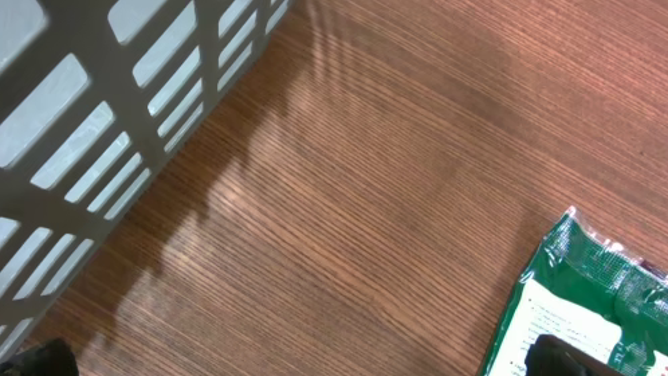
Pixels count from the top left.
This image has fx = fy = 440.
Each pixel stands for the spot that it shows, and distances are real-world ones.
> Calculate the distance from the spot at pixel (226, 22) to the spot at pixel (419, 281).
15.9 cm
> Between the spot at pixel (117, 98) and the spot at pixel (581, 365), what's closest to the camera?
the spot at pixel (581, 365)
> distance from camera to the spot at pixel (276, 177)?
23.7 cm
